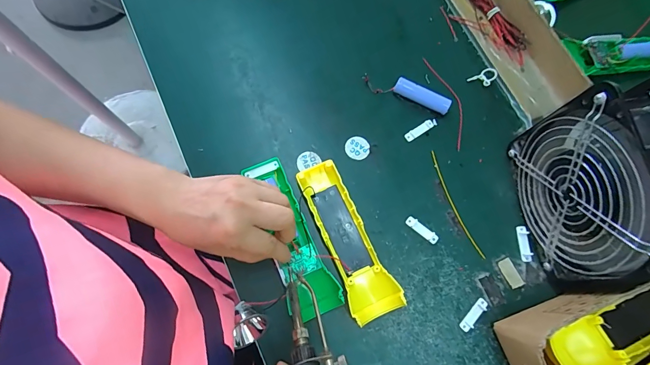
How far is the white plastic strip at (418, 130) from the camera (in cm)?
40.5
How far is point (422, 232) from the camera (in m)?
0.374
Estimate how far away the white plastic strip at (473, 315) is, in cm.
35.3
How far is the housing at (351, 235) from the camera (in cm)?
36.2
